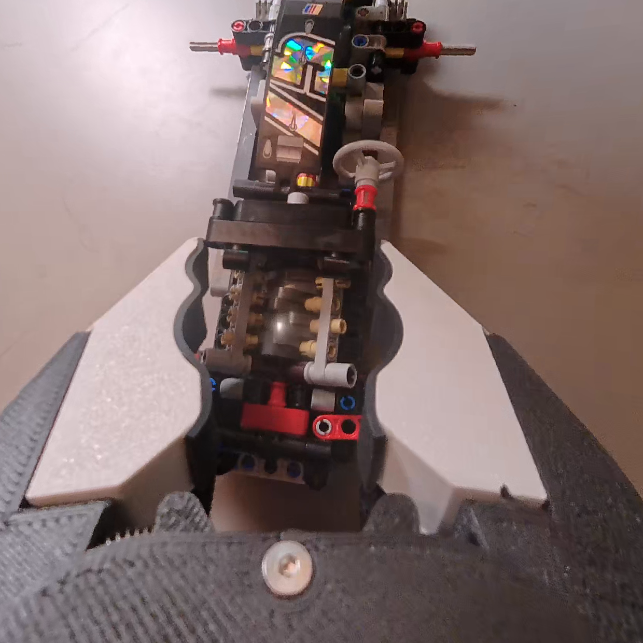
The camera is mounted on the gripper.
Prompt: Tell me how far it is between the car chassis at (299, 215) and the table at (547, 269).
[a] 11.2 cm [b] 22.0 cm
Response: [a]

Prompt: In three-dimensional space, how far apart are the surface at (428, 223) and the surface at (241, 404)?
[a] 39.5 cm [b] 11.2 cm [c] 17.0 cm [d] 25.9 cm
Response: [b]

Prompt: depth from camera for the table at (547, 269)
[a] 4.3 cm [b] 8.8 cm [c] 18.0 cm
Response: [c]

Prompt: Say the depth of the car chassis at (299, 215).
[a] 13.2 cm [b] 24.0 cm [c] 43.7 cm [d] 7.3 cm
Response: [a]

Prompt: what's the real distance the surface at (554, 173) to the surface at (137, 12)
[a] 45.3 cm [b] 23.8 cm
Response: [b]

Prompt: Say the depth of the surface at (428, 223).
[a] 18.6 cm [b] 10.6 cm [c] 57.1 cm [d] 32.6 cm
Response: [a]

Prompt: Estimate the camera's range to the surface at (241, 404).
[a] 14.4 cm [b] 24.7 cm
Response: [a]

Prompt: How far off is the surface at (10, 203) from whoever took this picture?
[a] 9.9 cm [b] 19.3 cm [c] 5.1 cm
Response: [b]

